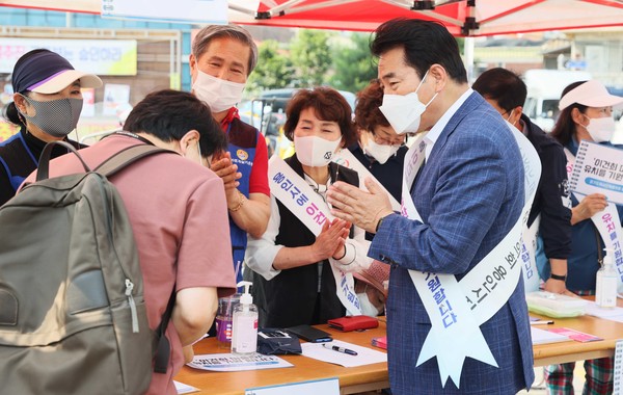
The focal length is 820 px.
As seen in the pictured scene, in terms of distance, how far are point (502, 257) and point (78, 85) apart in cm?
168

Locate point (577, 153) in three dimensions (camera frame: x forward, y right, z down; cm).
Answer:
(408, 133, -22)

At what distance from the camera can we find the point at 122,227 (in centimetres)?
161

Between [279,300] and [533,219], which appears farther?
[533,219]

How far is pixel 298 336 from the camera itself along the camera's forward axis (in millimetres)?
3012

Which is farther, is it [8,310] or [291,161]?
[291,161]

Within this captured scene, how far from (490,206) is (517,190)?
0.14 metres

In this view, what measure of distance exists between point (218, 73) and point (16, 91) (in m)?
0.77

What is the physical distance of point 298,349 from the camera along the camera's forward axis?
2.78 meters

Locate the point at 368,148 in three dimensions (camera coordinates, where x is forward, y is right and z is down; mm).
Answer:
(3979, 276, -240)

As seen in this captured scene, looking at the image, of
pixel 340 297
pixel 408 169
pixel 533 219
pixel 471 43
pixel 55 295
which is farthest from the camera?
pixel 471 43

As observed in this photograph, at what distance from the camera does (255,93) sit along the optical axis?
2184 cm

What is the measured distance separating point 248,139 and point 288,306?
27.2 inches

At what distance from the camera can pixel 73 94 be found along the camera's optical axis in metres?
2.99

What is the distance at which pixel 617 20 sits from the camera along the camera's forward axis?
461 centimetres

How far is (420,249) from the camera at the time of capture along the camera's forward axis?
7.32 feet

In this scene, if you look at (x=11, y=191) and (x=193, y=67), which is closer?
(x=11, y=191)

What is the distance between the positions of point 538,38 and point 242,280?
68.4 feet

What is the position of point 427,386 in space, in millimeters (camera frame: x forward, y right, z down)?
(2348, 333, 542)

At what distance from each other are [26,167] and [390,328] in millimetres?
1367

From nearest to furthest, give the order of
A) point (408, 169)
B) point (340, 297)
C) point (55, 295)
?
1. point (55, 295)
2. point (408, 169)
3. point (340, 297)

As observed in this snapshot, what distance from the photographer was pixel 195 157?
1.91m

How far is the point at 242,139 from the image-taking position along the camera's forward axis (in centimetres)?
331
